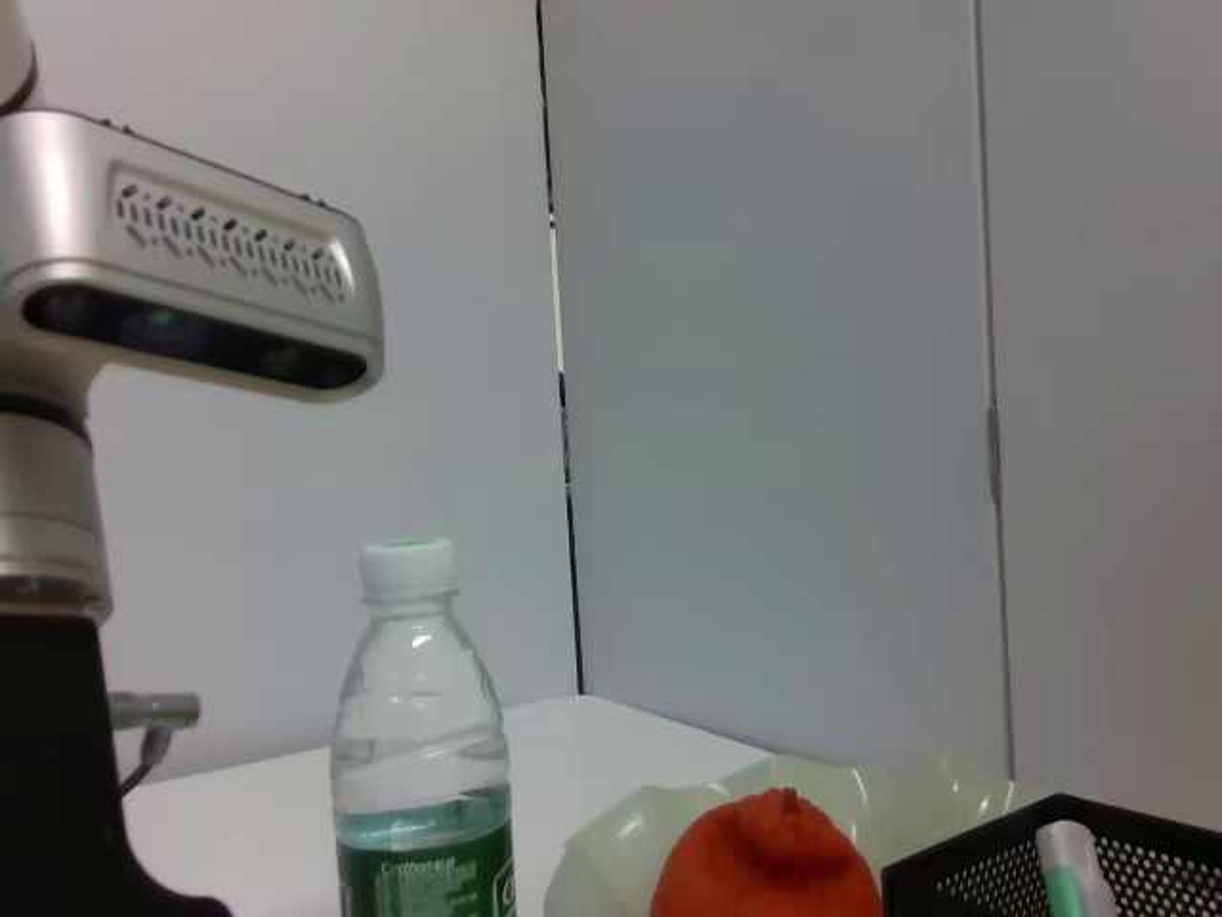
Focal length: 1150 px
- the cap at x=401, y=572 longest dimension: 1.2 inches
